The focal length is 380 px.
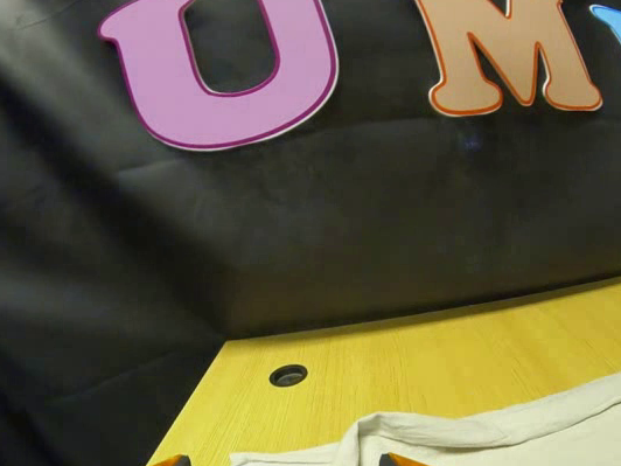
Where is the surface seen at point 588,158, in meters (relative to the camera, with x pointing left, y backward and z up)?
(-0.418, -0.443, 0.152)

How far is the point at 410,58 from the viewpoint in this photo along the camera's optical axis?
401 mm

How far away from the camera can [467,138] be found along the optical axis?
432 millimetres

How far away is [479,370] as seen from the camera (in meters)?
0.365

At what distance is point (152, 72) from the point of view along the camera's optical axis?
1.312 ft

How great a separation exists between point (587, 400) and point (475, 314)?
0.883 feet

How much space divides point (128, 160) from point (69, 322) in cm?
29.1

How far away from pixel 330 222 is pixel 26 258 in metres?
0.443

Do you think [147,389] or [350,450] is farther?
[147,389]

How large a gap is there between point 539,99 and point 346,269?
39.4cm

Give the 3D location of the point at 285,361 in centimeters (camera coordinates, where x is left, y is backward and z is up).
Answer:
(3.4, -48.5, -20.0)

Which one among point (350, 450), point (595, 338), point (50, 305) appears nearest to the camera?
point (350, 450)

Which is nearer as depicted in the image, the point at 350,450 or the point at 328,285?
the point at 350,450

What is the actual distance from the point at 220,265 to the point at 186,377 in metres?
0.222

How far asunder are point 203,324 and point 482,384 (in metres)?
0.393

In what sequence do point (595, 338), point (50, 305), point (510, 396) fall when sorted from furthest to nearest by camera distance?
point (50, 305) > point (595, 338) > point (510, 396)

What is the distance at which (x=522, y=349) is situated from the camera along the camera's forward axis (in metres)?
0.386

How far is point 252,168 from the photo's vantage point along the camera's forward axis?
44.2cm

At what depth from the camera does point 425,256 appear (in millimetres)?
488

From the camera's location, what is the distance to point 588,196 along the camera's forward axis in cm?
45.9

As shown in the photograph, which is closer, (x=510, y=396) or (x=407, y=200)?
(x=510, y=396)

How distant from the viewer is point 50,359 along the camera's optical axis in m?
0.455

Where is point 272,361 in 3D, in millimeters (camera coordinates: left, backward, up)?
(52, -490, -203)
